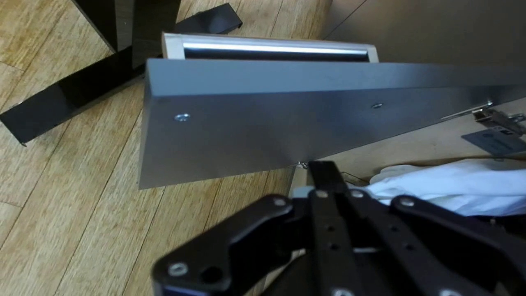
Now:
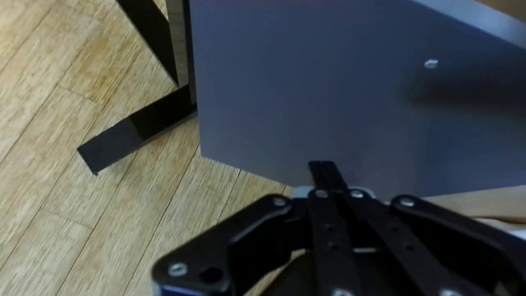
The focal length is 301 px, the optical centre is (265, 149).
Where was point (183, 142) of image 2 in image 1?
[121, 111]
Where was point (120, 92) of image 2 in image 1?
[42, 56]
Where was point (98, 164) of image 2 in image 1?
[25, 134]
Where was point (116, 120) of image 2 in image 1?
[41, 87]
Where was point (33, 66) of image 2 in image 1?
out of view
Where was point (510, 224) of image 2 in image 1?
[420, 167]
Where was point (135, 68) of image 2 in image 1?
[60, 30]
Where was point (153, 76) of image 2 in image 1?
[81, 40]
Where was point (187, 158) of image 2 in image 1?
[127, 128]
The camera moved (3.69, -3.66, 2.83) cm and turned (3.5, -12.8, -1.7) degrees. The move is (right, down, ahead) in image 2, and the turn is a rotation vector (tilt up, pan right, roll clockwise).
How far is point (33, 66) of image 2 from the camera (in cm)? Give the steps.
In image 1: out of view, so can't triangulate
Depth by eye ≈ 80.3 cm
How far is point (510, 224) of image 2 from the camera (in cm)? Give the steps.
In image 1: (420, 167)
Lens distortion: small
Corrected for the turn = (420, 167) rotated by (-3.5, 12.8, 1.7) degrees = (518, 197)
Shift in y = 197 - 224 = -27 px
Pixels from centre = 197 - 149 = 48 px
Depth = (focal length · move down - pixels from centre · move ahead) / shift = (301 · (-3.66) - 48 · 2.83) / (-27) = (-1101.66 - 135.84) / (-27) = -1237.5 / (-27) = 45.8 cm
